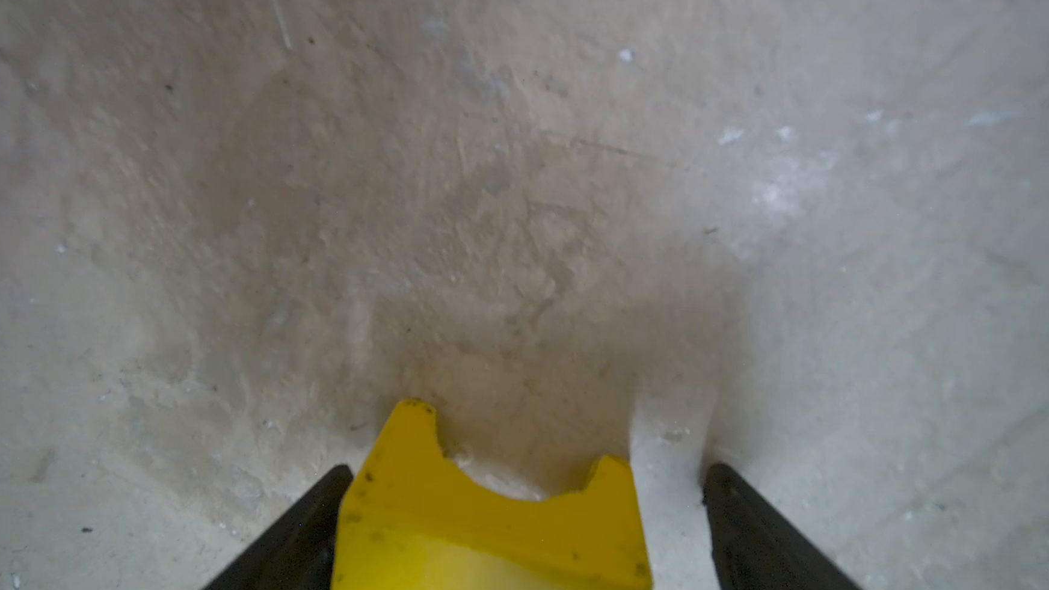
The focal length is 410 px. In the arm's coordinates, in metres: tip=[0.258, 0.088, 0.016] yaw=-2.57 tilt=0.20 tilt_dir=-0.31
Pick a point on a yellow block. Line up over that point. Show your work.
Yellow block: pixel (447, 551)
Going straight down, the gripper lands at: (524, 490)
Error right in the image: about -0.011 m
Error up in the image: about 0.008 m, after correcting for the viewing angle (in raw pixels, the point is below the landing spot)
Image right, in the arm's axes = (cos(yaw), sin(yaw)) = (cos(-2.57), sin(-2.57)) = (-0.841, -0.541)
Image up, in the arm's axes = (-sin(yaw), cos(yaw)) = (0.541, -0.841)
Move = error right * image right + error up * image up = -0.011 * (-0.841, -0.541) + 0.008 * (0.541, -0.841) = (0.014, -0.001) m
Goal = tip + move = (0.258, 0.088) + (0.014, -0.001) = (0.272, 0.087) m
Length of the move = sqrt(0.014^2 + (-0.001)^2) = 0.014 m
Lined up to begin with (within 0.02 m)? 0.014 < 0.02, so yes
